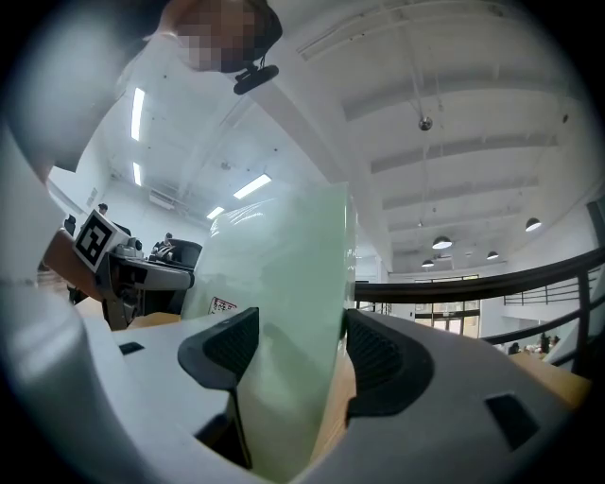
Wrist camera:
(1) By how much does the camera's distance to the point at (428, 227) exceed its distance to the point at (195, 152)? (in metres)
Solution: ~1.64 m
(2) Could you estimate how far the point at (204, 194) is from the camera? (in metres)
Solution: ~4.27 m
(3) Given the point at (374, 129) and the point at (189, 204), return the one closer to the camera.
Solution: the point at (374, 129)
(4) distance from the point at (189, 204) to the point at (204, 194)? (in metres)
Solution: ~1.16 m
(5) The point at (177, 224) is how far from the camera? (in metres)
Solution: ~4.44 m
